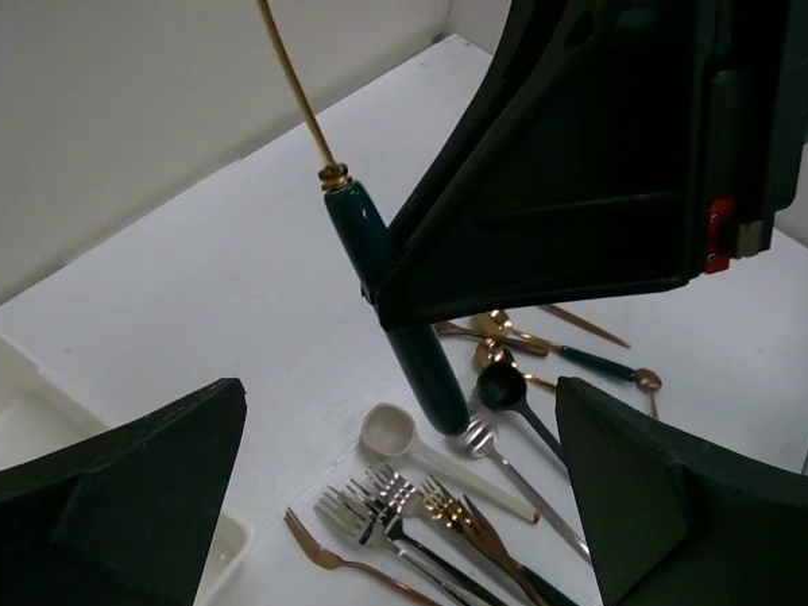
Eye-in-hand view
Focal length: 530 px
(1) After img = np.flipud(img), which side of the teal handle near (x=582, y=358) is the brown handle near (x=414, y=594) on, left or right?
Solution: left
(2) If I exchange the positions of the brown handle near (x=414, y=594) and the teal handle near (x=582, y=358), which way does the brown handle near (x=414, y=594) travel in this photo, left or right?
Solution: right
